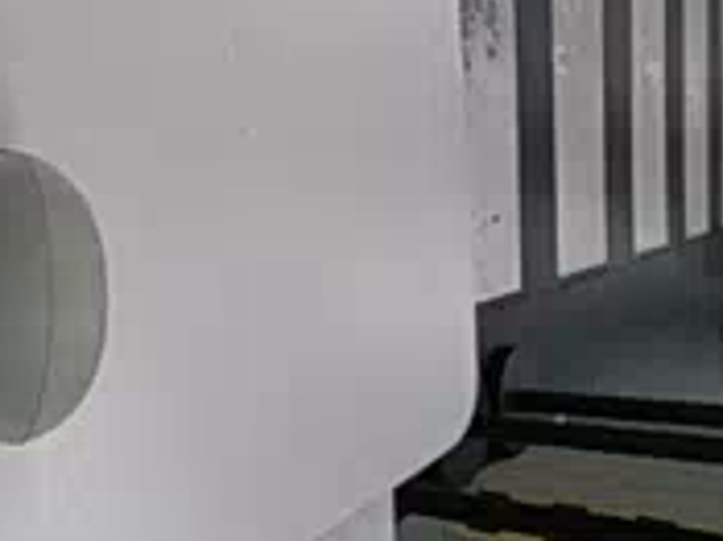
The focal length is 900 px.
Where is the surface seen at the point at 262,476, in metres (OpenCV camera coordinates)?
(-0.042, 0.085, 0.369)

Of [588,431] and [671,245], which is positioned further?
[671,245]

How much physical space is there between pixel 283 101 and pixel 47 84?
12.8 centimetres

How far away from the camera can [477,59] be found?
2505mm

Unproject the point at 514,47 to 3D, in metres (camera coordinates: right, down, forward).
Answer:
(0.423, -0.645, 2.741)

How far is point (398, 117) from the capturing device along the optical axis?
0.47 metres

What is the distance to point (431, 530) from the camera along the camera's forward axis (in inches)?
90.62

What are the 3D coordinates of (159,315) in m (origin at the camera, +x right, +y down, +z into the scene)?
(-0.072, 0.016, 0.313)

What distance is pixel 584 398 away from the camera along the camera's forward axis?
261.1 cm

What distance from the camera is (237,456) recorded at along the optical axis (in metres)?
0.35

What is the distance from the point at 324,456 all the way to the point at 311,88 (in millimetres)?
164

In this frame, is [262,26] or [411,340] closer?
[262,26]

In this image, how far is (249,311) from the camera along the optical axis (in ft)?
1.18

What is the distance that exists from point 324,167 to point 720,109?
5482 mm

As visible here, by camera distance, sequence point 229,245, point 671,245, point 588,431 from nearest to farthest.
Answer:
point 229,245
point 588,431
point 671,245

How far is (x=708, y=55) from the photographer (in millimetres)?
5128

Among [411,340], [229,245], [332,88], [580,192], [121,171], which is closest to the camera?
[121,171]

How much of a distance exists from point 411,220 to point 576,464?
2151 mm

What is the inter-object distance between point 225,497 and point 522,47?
262.1 centimetres

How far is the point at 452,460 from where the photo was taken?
7.628 ft

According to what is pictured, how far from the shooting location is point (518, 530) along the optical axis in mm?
1438

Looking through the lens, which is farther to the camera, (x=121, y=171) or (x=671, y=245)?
(x=671, y=245)

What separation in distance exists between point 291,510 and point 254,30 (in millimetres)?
202
